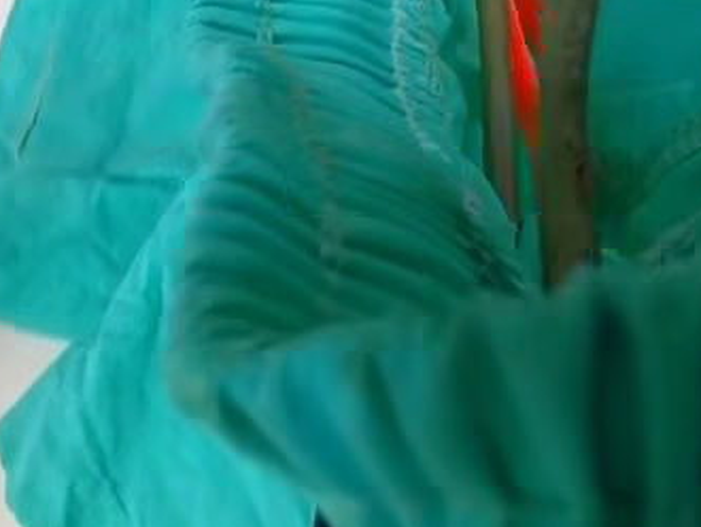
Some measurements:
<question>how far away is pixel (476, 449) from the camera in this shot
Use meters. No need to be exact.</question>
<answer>0.06</answer>
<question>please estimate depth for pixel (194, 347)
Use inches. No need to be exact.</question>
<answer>3</answer>
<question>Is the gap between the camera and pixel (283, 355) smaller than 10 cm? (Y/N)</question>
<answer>Y</answer>
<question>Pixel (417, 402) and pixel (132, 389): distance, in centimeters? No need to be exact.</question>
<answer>15</answer>
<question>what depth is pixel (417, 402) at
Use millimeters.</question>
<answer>63</answer>
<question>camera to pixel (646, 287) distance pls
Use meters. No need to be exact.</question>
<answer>0.06</answer>
